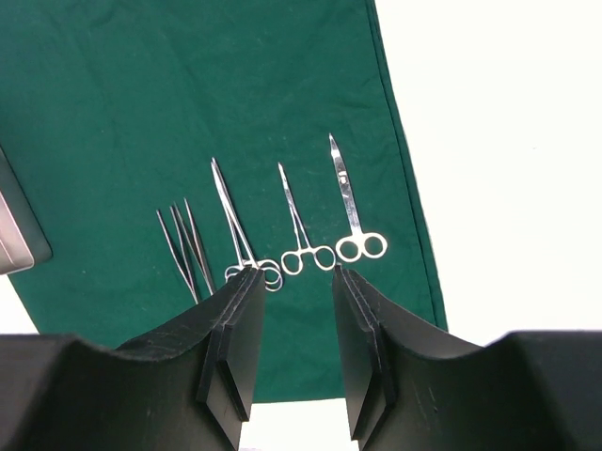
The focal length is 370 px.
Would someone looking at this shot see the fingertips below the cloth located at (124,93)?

Yes.

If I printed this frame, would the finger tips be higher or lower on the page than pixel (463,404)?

The finger tips are higher in the frame.

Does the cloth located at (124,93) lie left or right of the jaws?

left

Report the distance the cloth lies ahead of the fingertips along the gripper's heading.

Close to 29.7 cm.

